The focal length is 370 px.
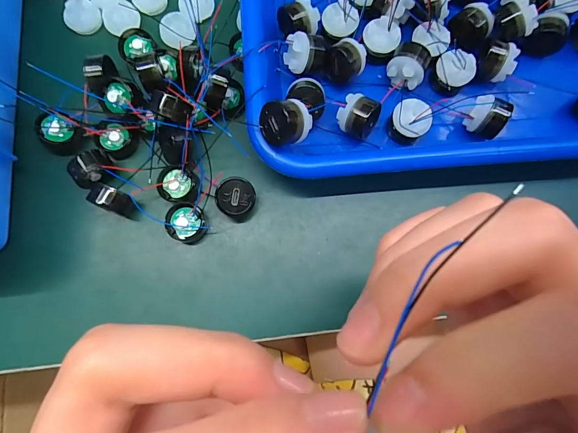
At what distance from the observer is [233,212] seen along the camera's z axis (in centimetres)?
19.4

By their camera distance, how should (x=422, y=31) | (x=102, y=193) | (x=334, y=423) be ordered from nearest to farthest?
1. (x=334, y=423)
2. (x=102, y=193)
3. (x=422, y=31)

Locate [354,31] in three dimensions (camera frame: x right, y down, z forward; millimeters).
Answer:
(38, -109, 213)

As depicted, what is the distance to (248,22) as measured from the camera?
0.198m

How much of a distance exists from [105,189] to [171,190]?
0.106 ft

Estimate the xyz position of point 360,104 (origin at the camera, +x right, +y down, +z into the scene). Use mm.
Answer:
(39, -60, 195)

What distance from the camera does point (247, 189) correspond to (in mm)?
196

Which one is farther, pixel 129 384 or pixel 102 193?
pixel 102 193

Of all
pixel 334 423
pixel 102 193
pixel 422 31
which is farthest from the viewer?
pixel 422 31

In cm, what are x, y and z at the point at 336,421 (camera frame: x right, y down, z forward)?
(0.8, 3.5, 6.3)

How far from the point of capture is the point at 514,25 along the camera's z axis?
203 mm

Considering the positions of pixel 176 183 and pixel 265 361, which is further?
pixel 176 183

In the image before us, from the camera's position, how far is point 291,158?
0.184 m

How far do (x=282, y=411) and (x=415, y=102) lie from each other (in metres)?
0.178

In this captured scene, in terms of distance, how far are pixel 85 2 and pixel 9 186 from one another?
0.120 m

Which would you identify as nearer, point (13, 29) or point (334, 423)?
point (334, 423)

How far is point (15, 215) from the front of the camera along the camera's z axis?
20.7 cm

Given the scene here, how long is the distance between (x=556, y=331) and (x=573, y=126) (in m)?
0.215

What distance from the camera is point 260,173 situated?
213 millimetres

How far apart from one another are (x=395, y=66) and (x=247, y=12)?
8.7 centimetres

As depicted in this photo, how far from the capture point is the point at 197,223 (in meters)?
0.199

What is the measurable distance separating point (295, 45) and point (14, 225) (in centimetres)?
18.5

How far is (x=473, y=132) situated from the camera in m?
0.205
